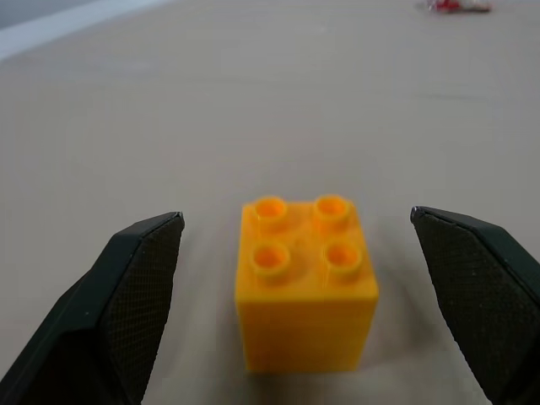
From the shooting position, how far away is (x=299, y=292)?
76 mm

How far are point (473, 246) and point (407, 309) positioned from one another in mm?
37

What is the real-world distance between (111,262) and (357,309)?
5.4 cm

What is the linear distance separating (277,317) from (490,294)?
0.04 meters

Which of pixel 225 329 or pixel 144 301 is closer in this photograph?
pixel 144 301

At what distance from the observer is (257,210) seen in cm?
9.5

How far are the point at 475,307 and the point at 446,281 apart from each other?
0.01 metres

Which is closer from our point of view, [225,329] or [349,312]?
[349,312]

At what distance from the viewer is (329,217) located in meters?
0.09

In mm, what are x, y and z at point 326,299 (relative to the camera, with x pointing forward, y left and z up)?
(75, -13, -22)

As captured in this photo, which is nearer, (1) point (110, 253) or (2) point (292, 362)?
(1) point (110, 253)

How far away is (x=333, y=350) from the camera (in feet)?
0.29

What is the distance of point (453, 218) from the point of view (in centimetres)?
8.3

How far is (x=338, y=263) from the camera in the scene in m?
0.08

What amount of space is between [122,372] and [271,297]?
3.2 centimetres

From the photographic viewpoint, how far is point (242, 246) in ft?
0.29

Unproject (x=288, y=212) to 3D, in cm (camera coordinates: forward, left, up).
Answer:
(9.8, -0.6, -0.3)

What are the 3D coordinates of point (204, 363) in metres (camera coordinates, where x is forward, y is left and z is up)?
(0.092, 0.018, -0.044)

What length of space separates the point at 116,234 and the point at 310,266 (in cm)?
4.6

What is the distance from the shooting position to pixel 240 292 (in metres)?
0.07

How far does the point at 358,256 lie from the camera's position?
0.257ft
